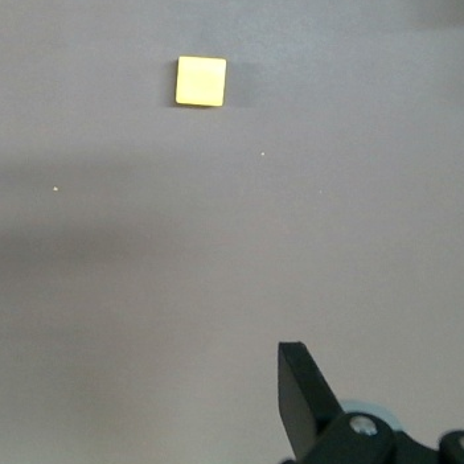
**Question:** Left/right offset of the small bright yellow cube @ [201, 78] with respect to the end effector?
**Answer:** right: 58 mm

**Question:** Report the distance the small bright yellow cube @ [201, 78] lies ahead of the fingertips along the gripper's heading.
**Answer:** 411 mm

**Question:** Find how much the small bright yellow cube @ [201, 78] is above or below the end effector axis, per the wrist camera.
**Answer:** up: 110 mm

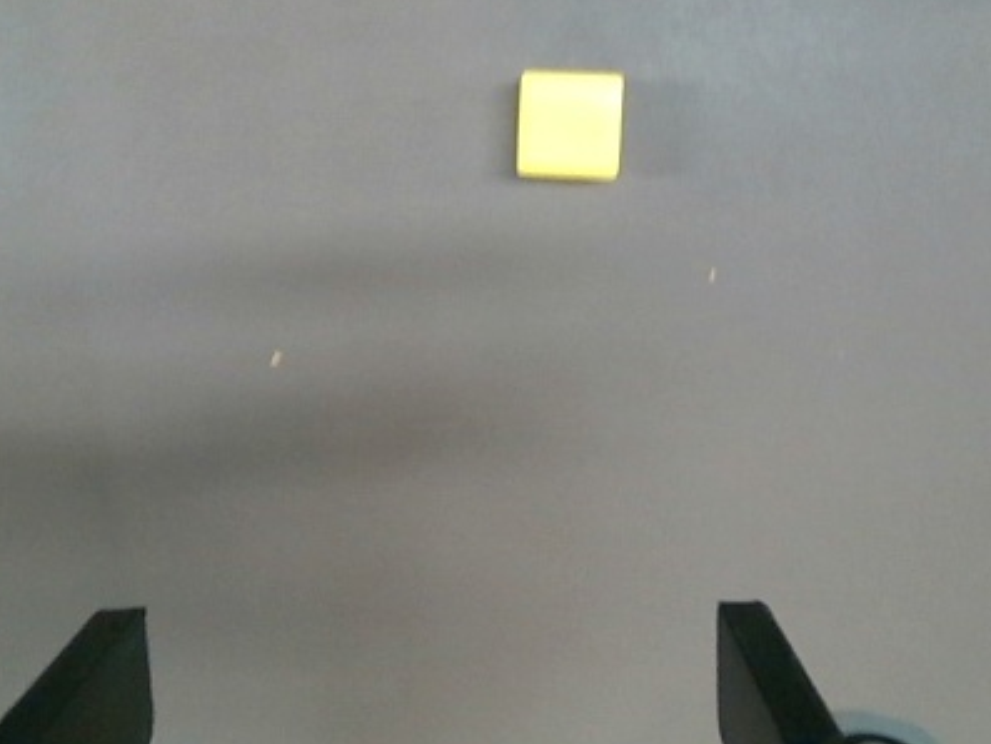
**Question:** Left/right offset of the small bright yellow cube @ [572, 111] with respect to the end effector?
**Answer:** right: 52 mm

**Question:** Report the distance the small bright yellow cube @ [572, 111] lies ahead of the fingertips along the gripper's heading.
**Answer:** 339 mm

**Question:** Find how much the small bright yellow cube @ [572, 111] is above or below the end effector axis, per the wrist camera.
**Answer:** up: 102 mm

